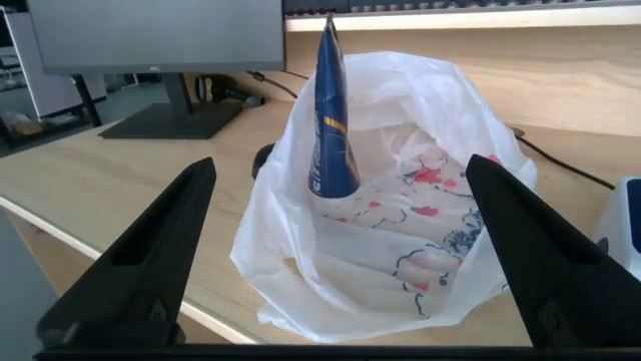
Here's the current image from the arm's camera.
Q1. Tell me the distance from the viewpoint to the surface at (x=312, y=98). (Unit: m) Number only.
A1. 0.390

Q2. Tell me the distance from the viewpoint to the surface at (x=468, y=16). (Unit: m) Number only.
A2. 0.426

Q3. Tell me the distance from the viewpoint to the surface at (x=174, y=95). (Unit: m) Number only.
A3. 0.655

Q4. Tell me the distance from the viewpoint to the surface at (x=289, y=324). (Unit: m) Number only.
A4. 0.222

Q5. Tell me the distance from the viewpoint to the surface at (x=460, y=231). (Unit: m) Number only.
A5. 0.322

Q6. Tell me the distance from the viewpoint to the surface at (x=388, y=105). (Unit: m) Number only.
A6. 0.434

